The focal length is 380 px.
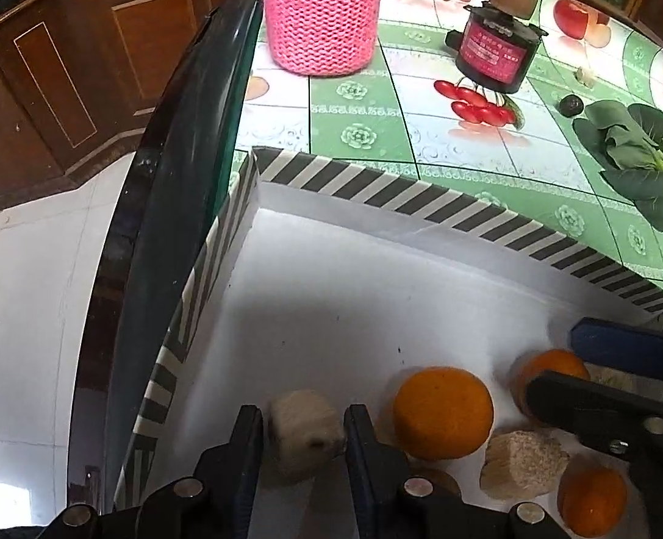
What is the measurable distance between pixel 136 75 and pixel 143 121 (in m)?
0.21

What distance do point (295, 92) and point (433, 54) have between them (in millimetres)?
135

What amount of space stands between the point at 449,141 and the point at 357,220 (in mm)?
104

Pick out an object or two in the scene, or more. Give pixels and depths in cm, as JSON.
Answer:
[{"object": "large orange", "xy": [442, 413], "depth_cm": 10.3}, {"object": "pink knit-covered bottle", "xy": [320, 3], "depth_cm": 18.5}, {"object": "dark jar", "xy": [493, 46], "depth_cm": 22.4}]

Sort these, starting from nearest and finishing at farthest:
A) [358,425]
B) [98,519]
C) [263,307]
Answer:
[98,519] < [358,425] < [263,307]

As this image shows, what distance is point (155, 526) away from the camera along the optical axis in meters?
0.06

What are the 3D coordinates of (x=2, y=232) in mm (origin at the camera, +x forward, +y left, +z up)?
(1030, 1248, 197)

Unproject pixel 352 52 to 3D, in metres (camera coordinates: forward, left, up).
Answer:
(0.222, -0.017, 0.146)

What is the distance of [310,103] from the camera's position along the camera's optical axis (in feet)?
0.74

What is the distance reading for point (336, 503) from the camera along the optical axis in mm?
111

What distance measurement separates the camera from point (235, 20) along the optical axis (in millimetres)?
277

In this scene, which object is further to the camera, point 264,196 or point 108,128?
point 108,128

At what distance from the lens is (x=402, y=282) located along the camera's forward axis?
0.511 feet

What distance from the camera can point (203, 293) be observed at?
11.6 centimetres

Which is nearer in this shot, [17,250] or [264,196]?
[264,196]

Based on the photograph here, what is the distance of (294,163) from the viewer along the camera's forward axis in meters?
0.14

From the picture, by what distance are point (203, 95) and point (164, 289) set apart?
0.14 metres

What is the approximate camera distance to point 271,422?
108mm
